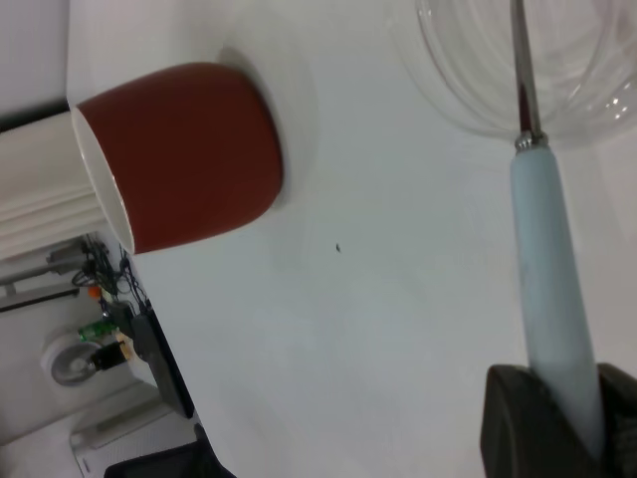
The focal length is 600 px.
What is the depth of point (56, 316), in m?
3.01
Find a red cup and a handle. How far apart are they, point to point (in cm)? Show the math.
Red cup: pixel (180, 148), depth: about 29.6 cm
Handle: pixel (555, 328), depth: about 11.7 cm
Offset in the image plane: about 12.7 cm
Depth offset = 29.6 - 11.7 = 17.9 cm
Straight-line distance = sqrt(offset in the image plane^2 + depth offset^2) = sqrt(12.7^2 + 17.9^2) = 21.9 cm
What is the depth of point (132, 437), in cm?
306.1
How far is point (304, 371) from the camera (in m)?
0.43
